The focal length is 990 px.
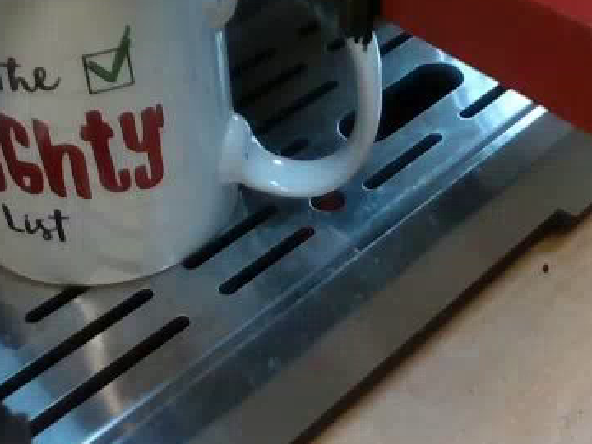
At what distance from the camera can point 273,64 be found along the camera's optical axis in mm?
366

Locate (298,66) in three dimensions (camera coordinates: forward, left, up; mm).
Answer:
(365, -1, 56)

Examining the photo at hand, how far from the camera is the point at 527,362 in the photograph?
32.9cm

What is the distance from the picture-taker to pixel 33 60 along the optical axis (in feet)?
0.767

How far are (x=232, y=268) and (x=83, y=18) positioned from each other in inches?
3.49

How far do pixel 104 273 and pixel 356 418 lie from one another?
9.3 centimetres

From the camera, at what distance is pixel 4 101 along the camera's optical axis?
24.2 cm

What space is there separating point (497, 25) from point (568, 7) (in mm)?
11

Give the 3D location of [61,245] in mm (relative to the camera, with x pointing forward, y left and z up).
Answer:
(275, 62, -7)

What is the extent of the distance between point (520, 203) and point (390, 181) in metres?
0.049

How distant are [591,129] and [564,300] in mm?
228

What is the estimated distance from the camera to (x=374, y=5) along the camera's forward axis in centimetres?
15.1

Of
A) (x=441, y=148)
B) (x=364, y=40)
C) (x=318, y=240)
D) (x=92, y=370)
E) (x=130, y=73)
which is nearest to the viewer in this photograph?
(x=364, y=40)

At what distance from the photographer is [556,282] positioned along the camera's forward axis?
0.356 meters

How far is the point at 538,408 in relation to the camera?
0.315 metres

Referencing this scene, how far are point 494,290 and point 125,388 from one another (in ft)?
0.491

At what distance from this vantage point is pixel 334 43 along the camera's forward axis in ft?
1.229

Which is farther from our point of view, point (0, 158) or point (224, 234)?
point (224, 234)

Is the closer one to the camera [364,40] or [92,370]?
[364,40]

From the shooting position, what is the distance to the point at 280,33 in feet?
1.248

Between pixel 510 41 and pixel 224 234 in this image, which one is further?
pixel 224 234

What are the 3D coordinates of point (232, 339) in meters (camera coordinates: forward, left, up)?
(0.271, 0.017, -0.032)

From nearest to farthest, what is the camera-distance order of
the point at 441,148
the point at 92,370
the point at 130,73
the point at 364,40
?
the point at 364,40 → the point at 130,73 → the point at 92,370 → the point at 441,148
